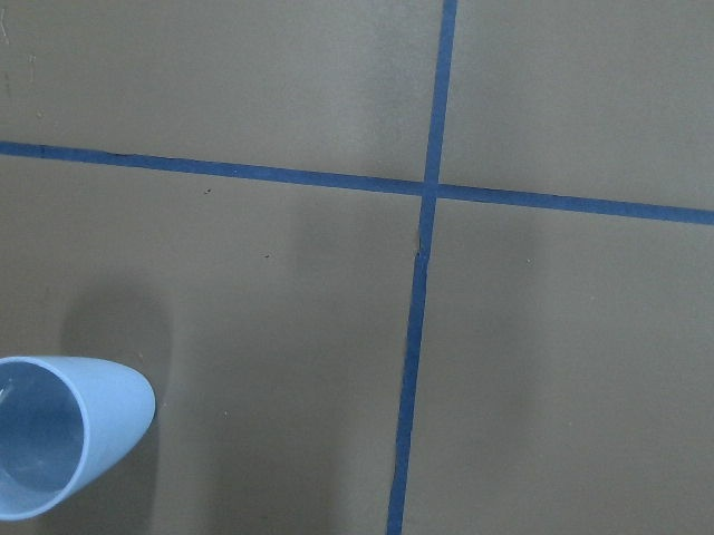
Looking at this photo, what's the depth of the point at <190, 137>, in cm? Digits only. 37.8
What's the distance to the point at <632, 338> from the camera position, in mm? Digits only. 349
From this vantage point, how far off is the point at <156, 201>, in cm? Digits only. 37.4
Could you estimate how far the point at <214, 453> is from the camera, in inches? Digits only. 13.9
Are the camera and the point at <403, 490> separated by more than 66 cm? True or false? false
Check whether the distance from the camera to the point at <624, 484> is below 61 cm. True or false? true
